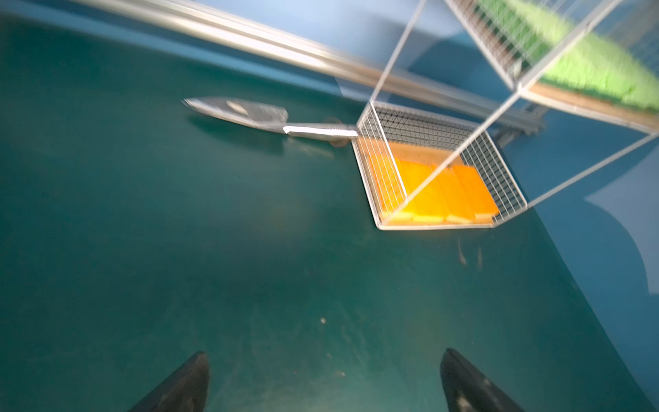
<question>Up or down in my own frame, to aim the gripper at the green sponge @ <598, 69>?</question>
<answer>up</answer>
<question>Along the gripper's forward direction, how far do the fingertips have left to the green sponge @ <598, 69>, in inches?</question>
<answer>6.2</answer>
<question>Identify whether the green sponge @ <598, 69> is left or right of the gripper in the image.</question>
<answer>right</answer>
